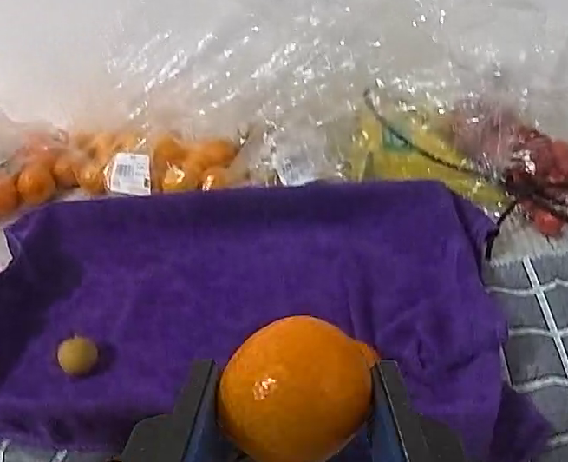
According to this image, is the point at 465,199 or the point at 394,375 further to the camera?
the point at 465,199

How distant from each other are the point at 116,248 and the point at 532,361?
321 millimetres

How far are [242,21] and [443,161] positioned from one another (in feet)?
0.698

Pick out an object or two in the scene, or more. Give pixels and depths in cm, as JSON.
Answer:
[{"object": "purple towel", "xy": [250, 249], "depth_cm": 40.3}]

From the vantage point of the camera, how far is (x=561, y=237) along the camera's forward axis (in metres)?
0.372

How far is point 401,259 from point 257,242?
0.111 metres

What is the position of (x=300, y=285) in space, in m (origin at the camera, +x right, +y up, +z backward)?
(0.011, -0.037, -0.367)

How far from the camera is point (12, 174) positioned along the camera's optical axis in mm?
507

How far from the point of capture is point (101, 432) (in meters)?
0.260

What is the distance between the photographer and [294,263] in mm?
385

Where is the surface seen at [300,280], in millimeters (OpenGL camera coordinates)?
(11, -35, -370)

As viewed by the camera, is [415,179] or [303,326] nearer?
[303,326]

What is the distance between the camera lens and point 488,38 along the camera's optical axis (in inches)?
13.01

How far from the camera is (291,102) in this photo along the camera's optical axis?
44.6 cm

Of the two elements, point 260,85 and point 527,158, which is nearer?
point 527,158

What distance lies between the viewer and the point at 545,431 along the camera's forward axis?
0.243 m

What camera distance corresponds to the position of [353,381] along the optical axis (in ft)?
0.344

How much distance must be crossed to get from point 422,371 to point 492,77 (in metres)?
0.218
